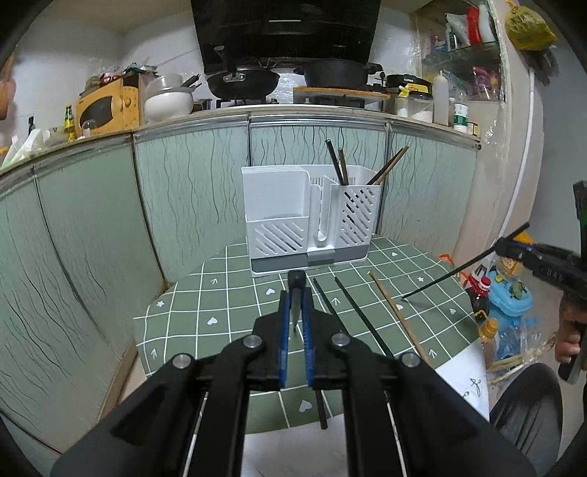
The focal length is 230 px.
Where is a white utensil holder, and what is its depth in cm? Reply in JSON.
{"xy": [300, 214], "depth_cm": 38.1}
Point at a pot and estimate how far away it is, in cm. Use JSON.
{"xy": [331, 72], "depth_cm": 71.6}
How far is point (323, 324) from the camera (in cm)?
8.7
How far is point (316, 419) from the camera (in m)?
0.188
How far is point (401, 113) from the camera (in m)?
0.711
